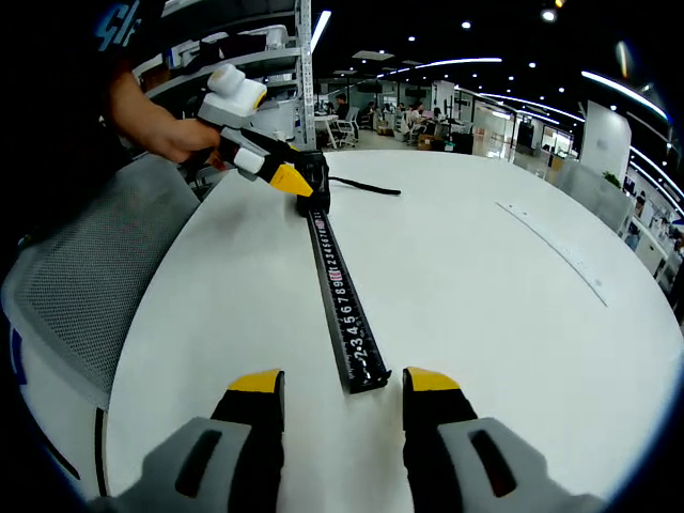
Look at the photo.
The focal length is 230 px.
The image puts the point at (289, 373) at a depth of 13.9 cm.
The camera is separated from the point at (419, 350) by 15.1 cm.
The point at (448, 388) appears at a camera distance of 8.2 cm.
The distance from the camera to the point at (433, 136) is 389.8 cm.
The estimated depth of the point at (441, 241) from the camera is 25.7 cm.
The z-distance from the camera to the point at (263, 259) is 23.6 cm.
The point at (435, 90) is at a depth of 418.4 cm.
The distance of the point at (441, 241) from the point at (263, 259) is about 20.9 cm.
